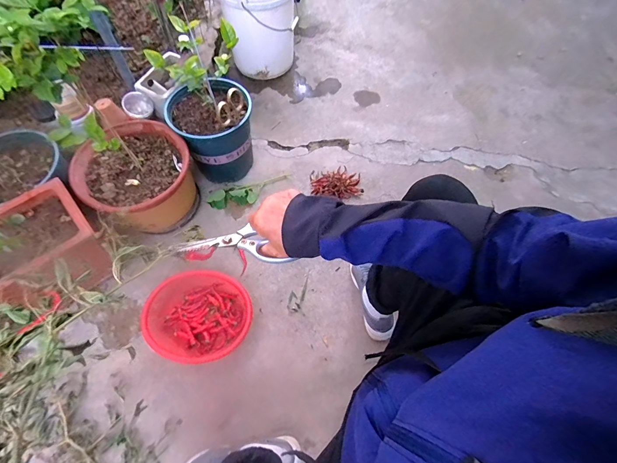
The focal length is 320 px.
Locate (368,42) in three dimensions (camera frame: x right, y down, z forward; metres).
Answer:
(0.316, -1.000, 1.671)

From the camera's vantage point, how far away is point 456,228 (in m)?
0.354

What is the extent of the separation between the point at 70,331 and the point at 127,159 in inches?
20.74

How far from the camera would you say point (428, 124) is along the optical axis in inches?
53.13

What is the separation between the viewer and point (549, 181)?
1.288 metres

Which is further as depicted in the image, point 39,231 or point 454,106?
point 454,106

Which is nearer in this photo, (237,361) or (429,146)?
(237,361)

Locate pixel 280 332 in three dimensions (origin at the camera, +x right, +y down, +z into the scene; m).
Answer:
(-0.079, 0.290, 0.904)

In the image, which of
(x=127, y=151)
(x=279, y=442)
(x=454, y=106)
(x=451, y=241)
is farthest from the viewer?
(x=454, y=106)

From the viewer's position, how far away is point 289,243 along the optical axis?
411mm

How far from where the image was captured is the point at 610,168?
1.337m

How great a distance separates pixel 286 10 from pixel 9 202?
116.4cm

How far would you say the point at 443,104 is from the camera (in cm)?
144.1

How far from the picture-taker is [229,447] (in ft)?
2.609

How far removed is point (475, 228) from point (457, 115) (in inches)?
50.29

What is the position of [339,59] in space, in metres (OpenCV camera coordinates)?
(0.154, -0.846, 1.557)

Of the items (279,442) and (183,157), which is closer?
(279,442)

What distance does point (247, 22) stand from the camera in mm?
1213

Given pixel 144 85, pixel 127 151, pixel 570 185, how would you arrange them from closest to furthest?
pixel 127 151 → pixel 144 85 → pixel 570 185

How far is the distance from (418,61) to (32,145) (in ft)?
5.417

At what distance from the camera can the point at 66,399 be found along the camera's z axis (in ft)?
2.741

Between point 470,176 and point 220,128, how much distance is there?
94.1cm

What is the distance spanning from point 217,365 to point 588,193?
151.8cm
